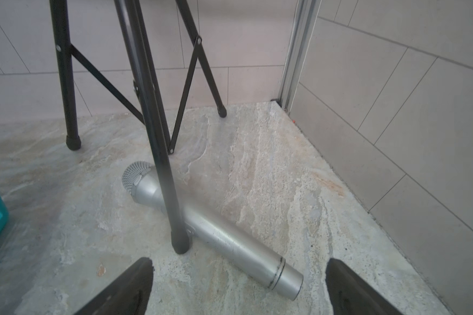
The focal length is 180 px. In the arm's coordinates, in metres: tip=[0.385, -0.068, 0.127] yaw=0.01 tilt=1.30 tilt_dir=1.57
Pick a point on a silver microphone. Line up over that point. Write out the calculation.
Silver microphone: at (212, 232)
Going straight down, the gripper lands: below the image
Gap right in the image ≈ -0.027 m
Gap up in the image ≈ 0.059 m
Image right, in the arm's axes = (cos(yaw), sin(yaw)) = (cos(0.01), sin(0.01)) = (1.000, 0.010)
Image up, in the arm's axes = (-sin(yaw), cos(yaw)) = (-0.010, 1.000)
Move = gap right × image right + gap up × image up = -0.027 × (1.000, 0.010) + 0.059 × (-0.010, 1.000) = (-0.028, 0.059) m
Target = tip + move = (0.385, -0.068) + (-0.028, 0.059) = (0.357, -0.009) m
Length of the move = √((-0.028)² + 0.059²) = 0.065 m
Lined up already (within 0.02 m)? 0.065 ≥ 0.02, so no
